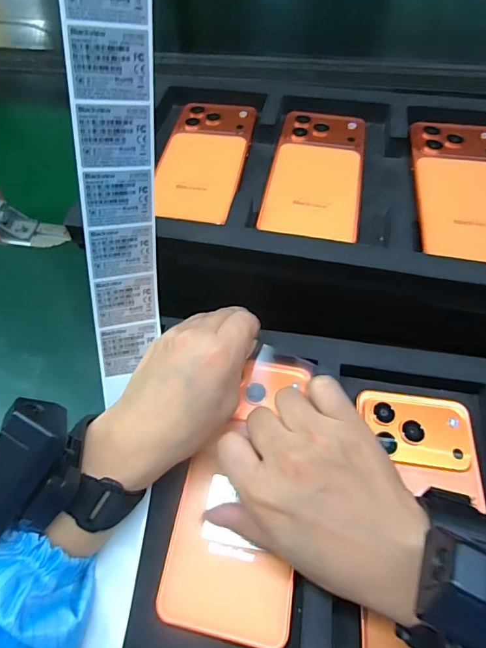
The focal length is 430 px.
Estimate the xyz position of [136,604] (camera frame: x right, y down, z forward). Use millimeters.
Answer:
(-59, 150, 255)

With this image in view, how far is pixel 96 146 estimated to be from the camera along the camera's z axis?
0.749 feet

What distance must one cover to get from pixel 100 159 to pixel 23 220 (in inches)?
16.05

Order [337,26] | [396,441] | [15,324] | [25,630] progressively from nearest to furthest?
[25,630] < [396,441] < [15,324] < [337,26]

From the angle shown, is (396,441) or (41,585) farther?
(396,441)

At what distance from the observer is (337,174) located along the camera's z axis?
0.348 metres

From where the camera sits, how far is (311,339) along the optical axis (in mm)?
345

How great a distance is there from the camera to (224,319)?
282 mm

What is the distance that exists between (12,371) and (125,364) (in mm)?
219

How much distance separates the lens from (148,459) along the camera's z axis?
9.86 inches

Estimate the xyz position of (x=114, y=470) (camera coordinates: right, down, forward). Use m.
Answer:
(-0.071, 0.079, 0.247)

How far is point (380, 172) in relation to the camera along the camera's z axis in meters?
0.362

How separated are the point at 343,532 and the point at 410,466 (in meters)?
0.092

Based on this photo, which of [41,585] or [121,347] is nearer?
[41,585]

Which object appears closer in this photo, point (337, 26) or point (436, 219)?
point (436, 219)

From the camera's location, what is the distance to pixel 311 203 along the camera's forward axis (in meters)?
0.332

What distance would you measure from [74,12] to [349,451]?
0.861 ft

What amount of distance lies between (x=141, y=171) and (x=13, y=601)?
0.760 feet

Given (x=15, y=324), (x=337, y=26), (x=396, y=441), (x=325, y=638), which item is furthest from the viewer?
(x=337, y=26)

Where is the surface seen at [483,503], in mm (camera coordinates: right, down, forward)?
(147, 107, 286)

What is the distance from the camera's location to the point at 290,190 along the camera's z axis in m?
0.340

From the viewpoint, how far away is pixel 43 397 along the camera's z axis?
17.83 inches

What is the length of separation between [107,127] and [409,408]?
0.269m
